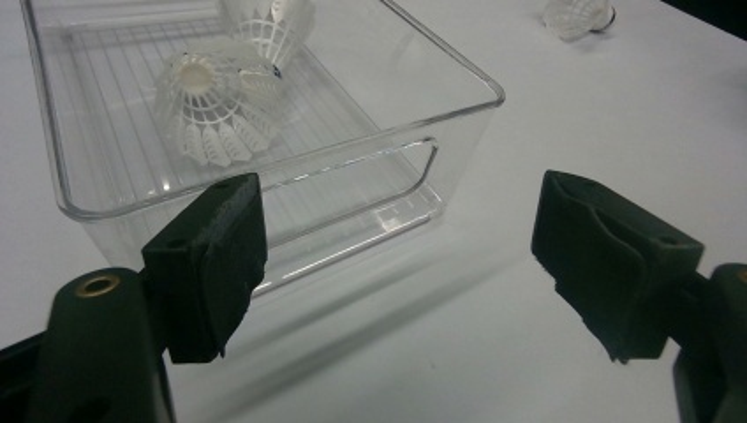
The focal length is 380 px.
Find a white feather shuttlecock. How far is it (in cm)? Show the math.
Position in the image: (219, 83)
Endpoints: (155, 98), (280, 106)
Span in the image = √((280 - 155)² + (106 - 98)²) = 125 px
Real span ≈ 7.3 cm
Distance from the camera = focal length · real span / span in the image = 380 · 7.3 / 125 = 22.2 cm
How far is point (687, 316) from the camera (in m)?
0.07
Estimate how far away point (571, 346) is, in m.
0.18
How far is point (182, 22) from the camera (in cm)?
30.2
